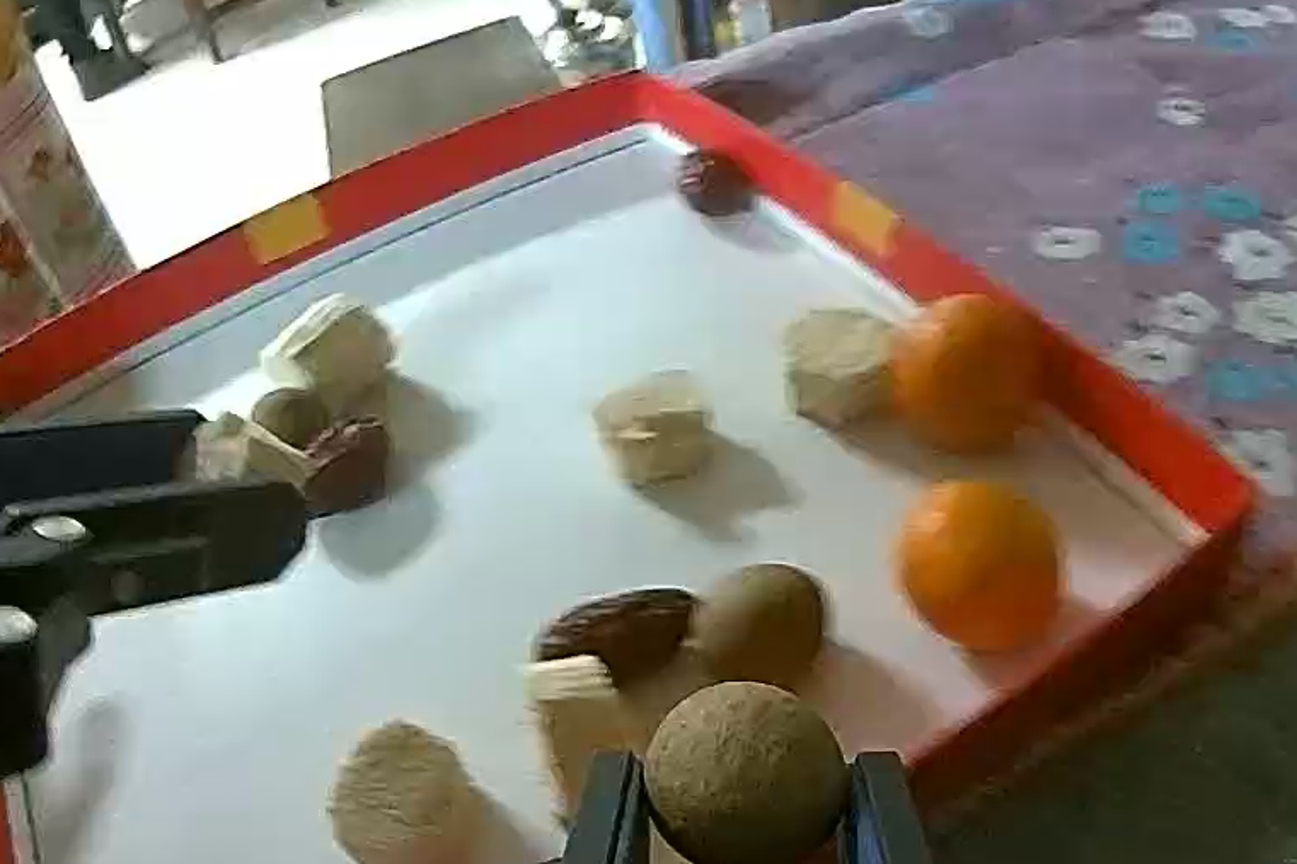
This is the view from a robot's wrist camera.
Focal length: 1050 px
> Please work out how wide the orange at (974,551) is. Give it in cm.
About 3.1 centimetres
> Please determine how far apart the orange at (974,551) and the small round brown fruit at (747,767) are. Give it in cm.
About 9.3 centimetres
> what is distance of the orange at (974,551) to the camera
Give it in cm.
About 18.9 centimetres
> Before I do anything, I need to know how wide the small round brown fruit at (747,767) is. Give it in cm.
About 2.1 centimetres
> Looking at this photo, what's the depth of the small round brown fruit at (747,767), in cm?
About 11.0 centimetres
